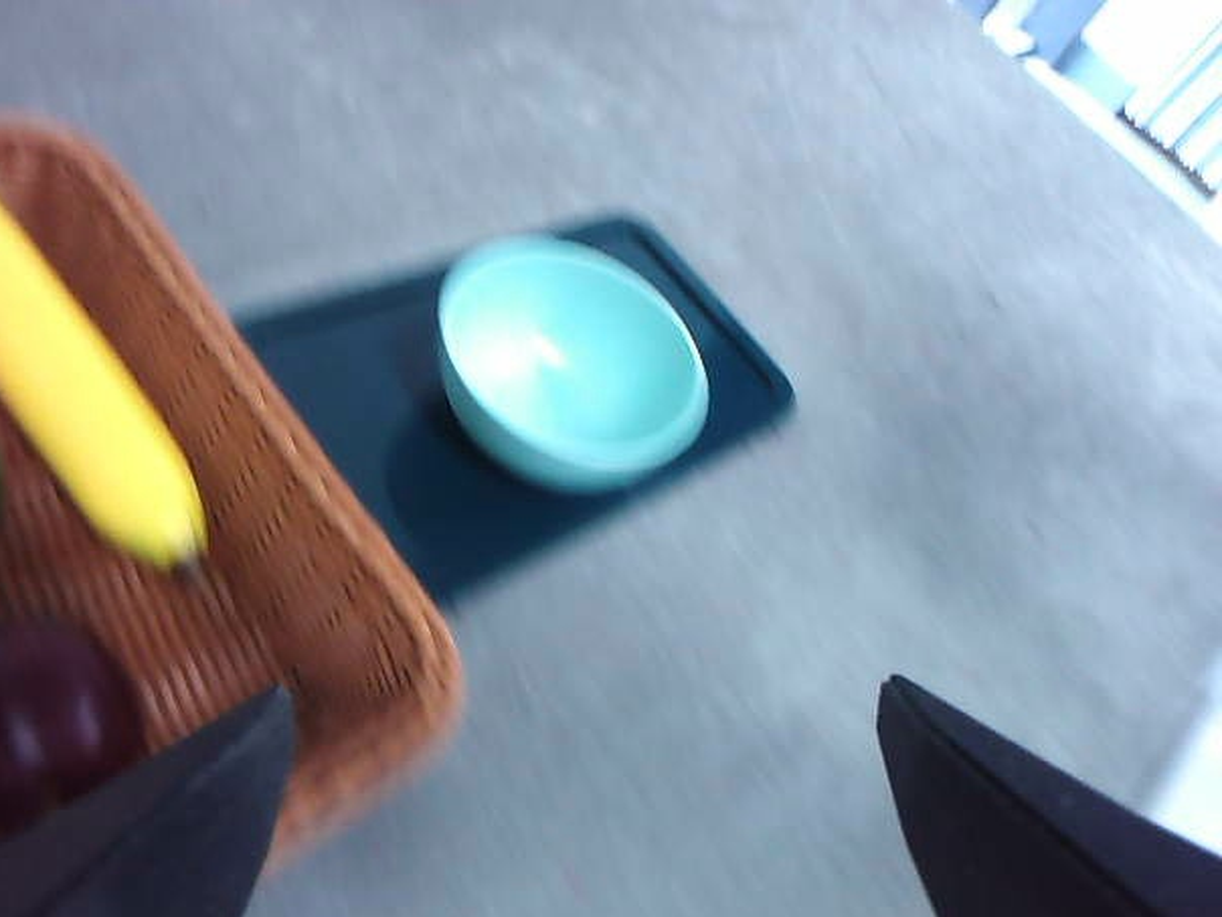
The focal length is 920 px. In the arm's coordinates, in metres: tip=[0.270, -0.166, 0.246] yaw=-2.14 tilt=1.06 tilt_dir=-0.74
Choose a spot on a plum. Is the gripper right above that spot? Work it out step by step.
Plum: at (19, 717)
Spot straight below the gripper: below the picture
Gap right in the picture ≈ -0.111 m
Gap up in the picture ≈ 0.049 m
Picture right, in the arm's axes = (cos(yaw), sin(yaw)) = (cos(-2.14), sin(-2.14)) = (-0.539, -0.842)
Picture up, in the arm's axes = (-sin(yaw), cos(yaw)) = (0.842, -0.539)
Move = gap right × picture right + gap up × picture up = -0.111 × (-0.539, -0.842) + 0.049 × (0.842, -0.539) = (0.101, 0.067) m
New position = tip + move = (0.270, -0.166) + (0.101, 0.067) = (0.371, -0.099) m
Distance to move = √(0.101² + 0.067²) = 0.121 m
Lined up (within 0.02 m)? 0.121 ≥ 0.02, so no
